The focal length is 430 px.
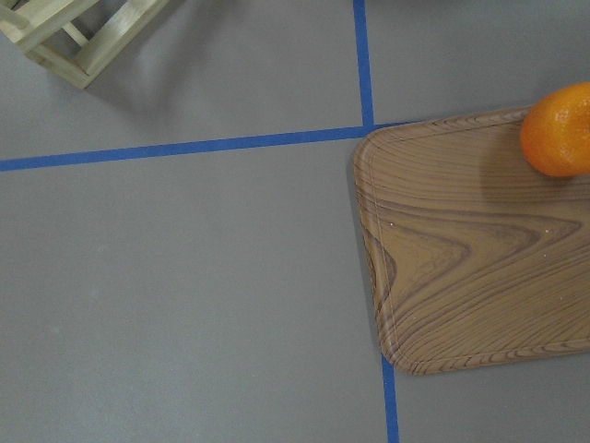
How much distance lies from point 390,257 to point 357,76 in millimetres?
162

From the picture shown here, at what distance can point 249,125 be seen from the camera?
38.4 cm

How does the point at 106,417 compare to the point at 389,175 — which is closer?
the point at 389,175

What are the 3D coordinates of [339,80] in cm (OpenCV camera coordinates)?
(3.9, -12.7, 37.9)

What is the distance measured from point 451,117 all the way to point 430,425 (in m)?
0.27

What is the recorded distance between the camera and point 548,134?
0.32 meters

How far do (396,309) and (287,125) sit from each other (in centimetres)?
18.8

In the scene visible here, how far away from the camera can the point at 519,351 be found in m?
0.37

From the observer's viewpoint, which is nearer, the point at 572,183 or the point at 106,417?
the point at 572,183

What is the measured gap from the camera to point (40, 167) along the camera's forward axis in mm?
393

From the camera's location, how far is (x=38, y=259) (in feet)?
1.30

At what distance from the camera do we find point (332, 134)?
38.1 cm

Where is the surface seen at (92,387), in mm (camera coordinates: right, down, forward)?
(-188, 151, 396)

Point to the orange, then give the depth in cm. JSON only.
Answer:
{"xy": [558, 132], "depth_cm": 31.5}

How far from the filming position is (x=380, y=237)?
1.212ft

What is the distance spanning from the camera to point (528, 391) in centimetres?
37.8

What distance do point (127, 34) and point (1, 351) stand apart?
31.3 cm
